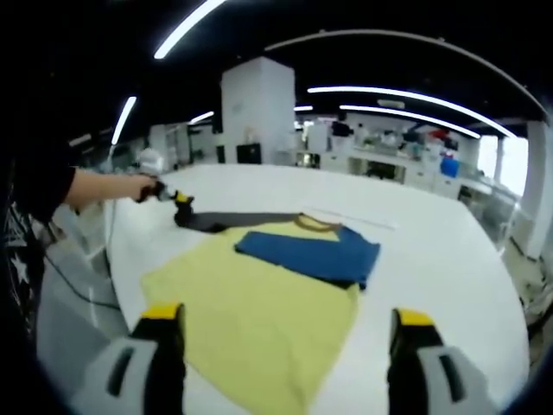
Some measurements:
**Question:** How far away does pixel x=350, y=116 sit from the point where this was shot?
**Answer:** Close to 5.197 meters.

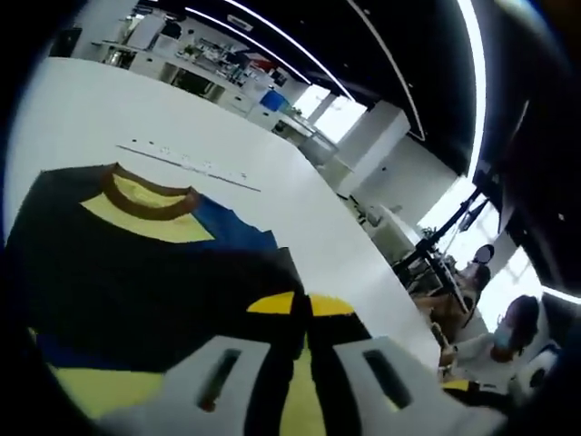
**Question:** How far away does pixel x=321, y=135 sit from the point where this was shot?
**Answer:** Close to 2.589 meters.

